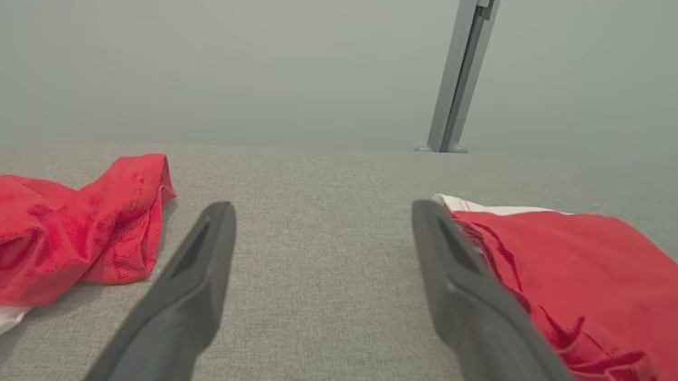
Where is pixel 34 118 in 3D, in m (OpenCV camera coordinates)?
(-0.497, -0.117, 0.713)

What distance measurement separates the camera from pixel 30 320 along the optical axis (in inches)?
9.86

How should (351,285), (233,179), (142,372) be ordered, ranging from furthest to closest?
(233,179), (351,285), (142,372)

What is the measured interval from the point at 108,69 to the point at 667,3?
0.93 m

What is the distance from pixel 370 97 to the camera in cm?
76.9

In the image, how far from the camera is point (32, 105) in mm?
701

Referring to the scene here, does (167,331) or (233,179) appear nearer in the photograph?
(167,331)

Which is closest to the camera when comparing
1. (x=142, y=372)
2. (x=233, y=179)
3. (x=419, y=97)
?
(x=142, y=372)

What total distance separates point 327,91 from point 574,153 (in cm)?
51.3

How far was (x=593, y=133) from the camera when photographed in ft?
2.86

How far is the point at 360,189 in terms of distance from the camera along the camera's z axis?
414 mm

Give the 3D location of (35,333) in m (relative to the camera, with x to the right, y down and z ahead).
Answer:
(-0.169, 0.079, 0.244)

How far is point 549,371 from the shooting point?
0.06 m

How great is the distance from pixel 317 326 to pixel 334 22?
551 mm

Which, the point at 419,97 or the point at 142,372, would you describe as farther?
the point at 419,97

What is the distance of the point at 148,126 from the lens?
0.74m

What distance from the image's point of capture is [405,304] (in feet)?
0.94

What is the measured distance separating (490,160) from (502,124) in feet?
1.23

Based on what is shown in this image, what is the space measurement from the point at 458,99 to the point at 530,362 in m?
0.79

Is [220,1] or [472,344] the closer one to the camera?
[472,344]

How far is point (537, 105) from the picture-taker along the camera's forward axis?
82.6 cm

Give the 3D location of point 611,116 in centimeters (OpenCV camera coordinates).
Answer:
(52.3, -14.3, 85.4)

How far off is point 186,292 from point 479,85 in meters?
0.80
